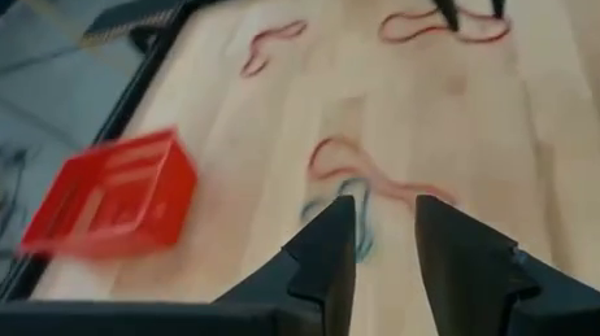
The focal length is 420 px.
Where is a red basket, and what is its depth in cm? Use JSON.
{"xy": [116, 203], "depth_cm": 45.9}
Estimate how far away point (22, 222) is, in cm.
212.0
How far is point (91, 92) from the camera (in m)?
2.772
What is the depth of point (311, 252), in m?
0.073
